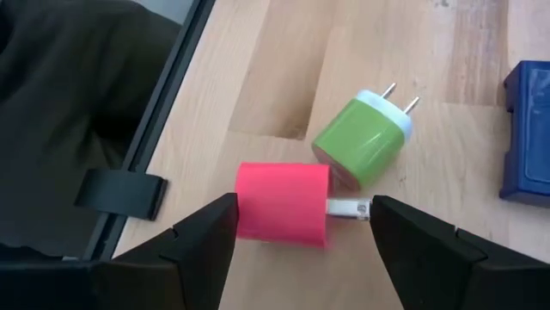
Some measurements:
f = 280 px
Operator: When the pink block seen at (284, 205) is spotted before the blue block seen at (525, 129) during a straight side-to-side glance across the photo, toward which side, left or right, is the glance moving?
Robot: right
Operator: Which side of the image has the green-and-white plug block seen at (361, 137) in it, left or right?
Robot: right
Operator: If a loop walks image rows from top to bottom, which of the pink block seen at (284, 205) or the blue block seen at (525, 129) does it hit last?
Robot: the pink block
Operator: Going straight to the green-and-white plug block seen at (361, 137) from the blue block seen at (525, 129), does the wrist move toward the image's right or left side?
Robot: left
